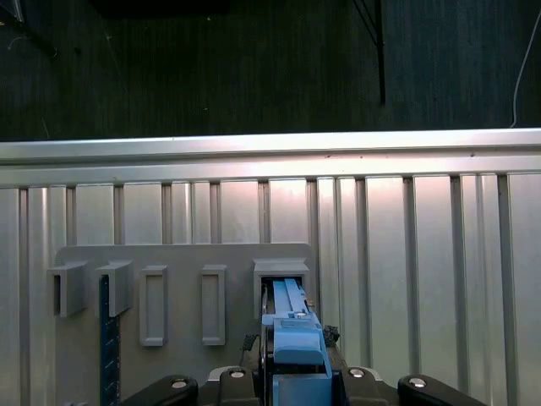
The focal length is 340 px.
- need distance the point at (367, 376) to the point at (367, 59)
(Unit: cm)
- approx 118.7 centimeters
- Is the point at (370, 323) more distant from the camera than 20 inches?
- no
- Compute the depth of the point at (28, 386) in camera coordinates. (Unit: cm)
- The camera is 26.7 centimeters from the point at (28, 386).
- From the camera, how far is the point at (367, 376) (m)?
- Close to 0.106 meters.
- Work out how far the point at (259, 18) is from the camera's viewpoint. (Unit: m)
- That's 1.114 meters.
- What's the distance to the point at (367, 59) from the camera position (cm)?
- Looks like 111.7 centimeters.
